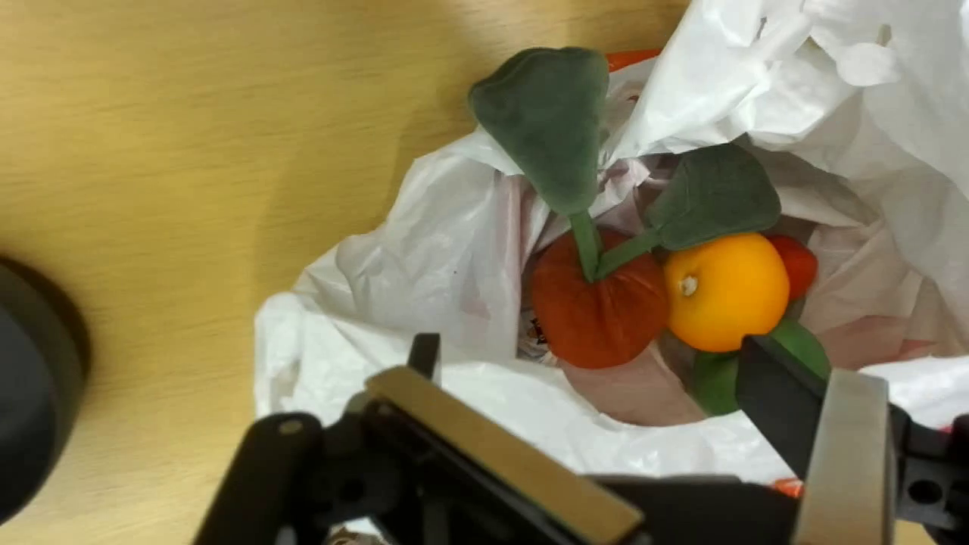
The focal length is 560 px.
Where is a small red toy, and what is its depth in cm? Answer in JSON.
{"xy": [796, 266], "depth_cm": 34.7}
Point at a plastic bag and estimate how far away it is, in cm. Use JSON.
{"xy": [446, 266], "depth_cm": 35.6}
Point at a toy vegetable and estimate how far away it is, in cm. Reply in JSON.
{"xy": [599, 303], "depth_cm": 31.1}
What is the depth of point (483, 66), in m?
0.32
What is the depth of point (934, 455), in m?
0.11
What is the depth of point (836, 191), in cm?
35.0
